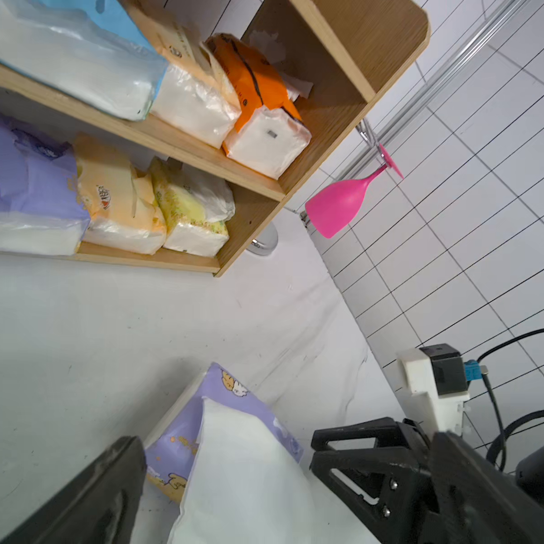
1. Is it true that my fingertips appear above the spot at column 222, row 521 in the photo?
yes
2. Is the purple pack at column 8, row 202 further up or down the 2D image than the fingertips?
up
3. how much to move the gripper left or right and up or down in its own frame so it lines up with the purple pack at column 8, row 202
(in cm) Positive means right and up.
[-21.7, 2.4]
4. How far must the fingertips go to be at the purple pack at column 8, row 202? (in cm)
28.4
